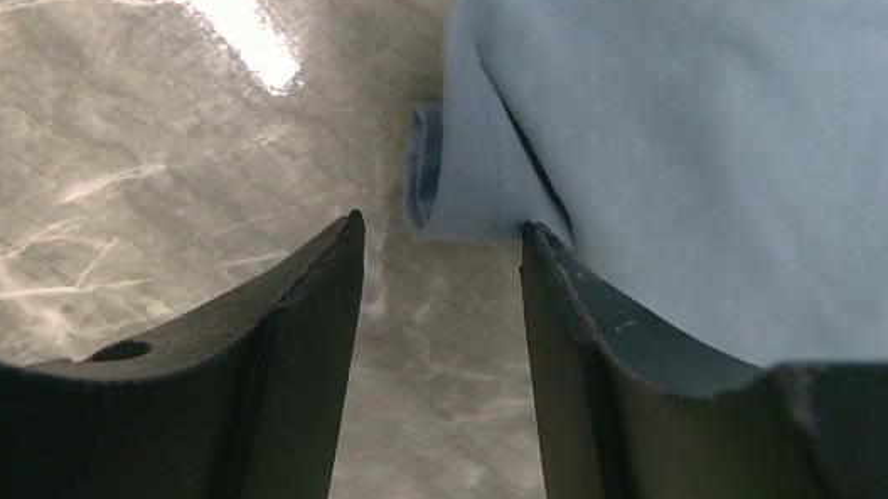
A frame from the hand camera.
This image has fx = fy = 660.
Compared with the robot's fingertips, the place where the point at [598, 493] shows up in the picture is lower.
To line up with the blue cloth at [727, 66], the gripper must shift right.
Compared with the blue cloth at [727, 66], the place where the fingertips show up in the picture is lower.
